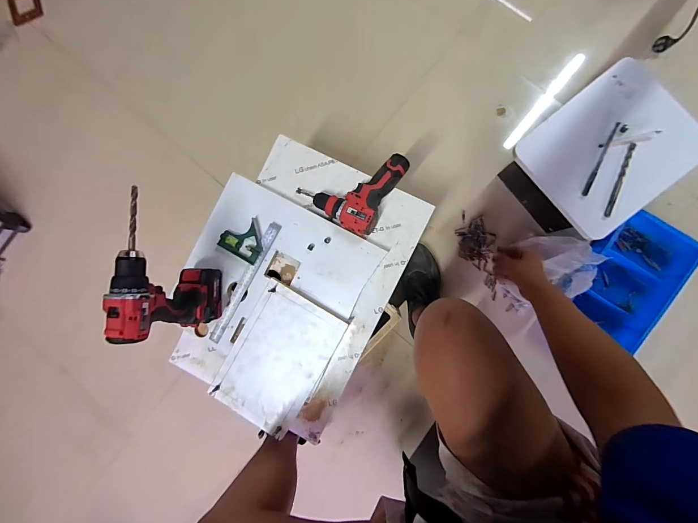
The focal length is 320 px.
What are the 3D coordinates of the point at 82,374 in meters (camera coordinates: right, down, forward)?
(-0.910, 0.387, 1.109)

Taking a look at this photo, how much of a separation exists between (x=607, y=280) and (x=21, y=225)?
169.7 cm

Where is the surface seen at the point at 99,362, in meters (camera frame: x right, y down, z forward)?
(-0.857, 0.349, 1.115)

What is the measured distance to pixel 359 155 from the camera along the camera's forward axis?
0.934 meters

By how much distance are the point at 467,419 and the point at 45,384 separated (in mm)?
1399

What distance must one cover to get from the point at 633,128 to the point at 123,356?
1.552 metres

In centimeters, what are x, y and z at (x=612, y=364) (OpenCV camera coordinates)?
(33.2, 12.9, 39.4)

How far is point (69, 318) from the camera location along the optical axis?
3.694 feet

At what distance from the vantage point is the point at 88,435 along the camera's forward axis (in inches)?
43.08

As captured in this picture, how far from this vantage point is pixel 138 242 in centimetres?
126.0

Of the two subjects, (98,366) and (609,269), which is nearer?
(609,269)

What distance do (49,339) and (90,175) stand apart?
0.584 metres

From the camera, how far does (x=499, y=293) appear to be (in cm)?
87.8

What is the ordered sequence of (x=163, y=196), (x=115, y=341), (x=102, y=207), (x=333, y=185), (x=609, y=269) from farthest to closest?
(x=163, y=196) > (x=102, y=207) > (x=609, y=269) > (x=333, y=185) > (x=115, y=341)

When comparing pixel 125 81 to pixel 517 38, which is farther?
pixel 125 81

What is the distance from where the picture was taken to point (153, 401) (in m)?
1.102

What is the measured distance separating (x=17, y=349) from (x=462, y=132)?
5.140 feet

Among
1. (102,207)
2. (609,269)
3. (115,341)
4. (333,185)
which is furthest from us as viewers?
(102,207)

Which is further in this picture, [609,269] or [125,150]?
[125,150]

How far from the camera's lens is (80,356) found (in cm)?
110.9

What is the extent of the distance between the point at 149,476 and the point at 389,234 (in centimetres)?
111.3

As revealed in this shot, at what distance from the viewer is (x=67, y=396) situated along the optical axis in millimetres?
1117

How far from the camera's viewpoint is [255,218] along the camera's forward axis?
72.2 centimetres
